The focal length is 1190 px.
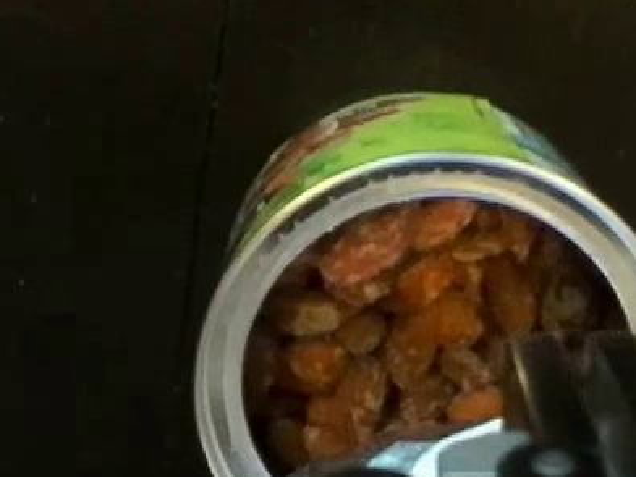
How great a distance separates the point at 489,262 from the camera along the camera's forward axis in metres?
0.21

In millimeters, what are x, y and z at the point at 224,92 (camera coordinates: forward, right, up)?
(253, -20, 31)

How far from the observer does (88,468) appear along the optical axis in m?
0.28

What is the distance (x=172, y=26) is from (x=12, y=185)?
0.163 ft

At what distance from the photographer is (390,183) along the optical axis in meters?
0.19

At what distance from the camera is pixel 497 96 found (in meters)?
0.25

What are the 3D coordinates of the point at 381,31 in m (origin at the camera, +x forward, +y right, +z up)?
(0.248, 0.013, 0.043)

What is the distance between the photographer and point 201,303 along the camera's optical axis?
267mm

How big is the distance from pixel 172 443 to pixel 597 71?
0.13 meters

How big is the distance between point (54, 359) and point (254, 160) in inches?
2.60

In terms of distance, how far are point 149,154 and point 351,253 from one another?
0.07m

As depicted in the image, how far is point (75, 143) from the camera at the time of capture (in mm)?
257

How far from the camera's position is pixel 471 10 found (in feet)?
0.81

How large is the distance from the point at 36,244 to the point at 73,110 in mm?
32

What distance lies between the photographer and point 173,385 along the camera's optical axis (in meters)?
0.27

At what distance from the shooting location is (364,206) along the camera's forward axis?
192mm

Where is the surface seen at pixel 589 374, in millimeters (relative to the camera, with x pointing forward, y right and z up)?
(160, 37, -19)
